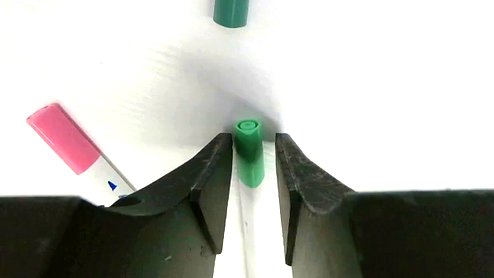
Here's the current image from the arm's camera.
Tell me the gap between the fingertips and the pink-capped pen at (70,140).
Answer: 7.8 centimetres
